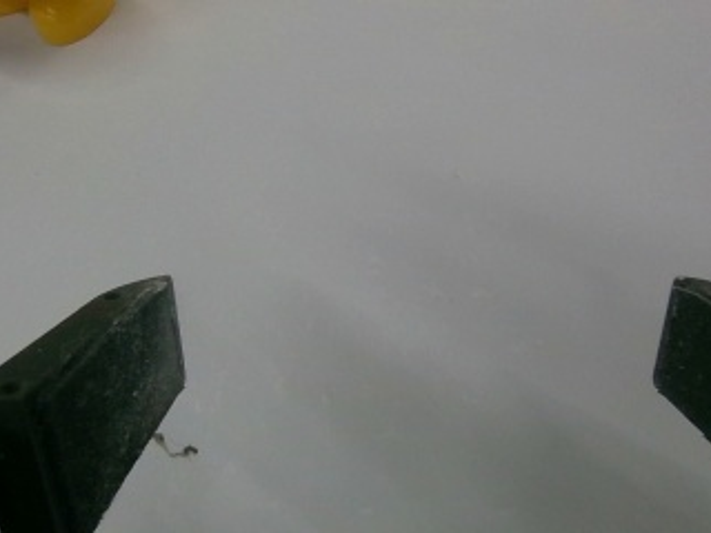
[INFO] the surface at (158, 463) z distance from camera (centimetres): 12.6
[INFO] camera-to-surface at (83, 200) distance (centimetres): 18.4
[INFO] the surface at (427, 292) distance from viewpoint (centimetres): 14.1
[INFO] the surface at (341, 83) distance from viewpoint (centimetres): 20.1
